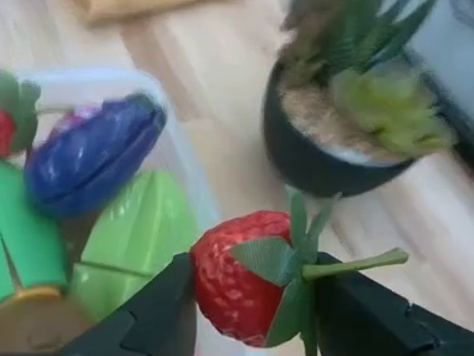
**Does the purple eggplant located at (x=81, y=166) come after or before the image centre in a right-to-left scan?**
after

**In a right-to-left scan of the image, is the purple eggplant met after or before the midpoint?**
after

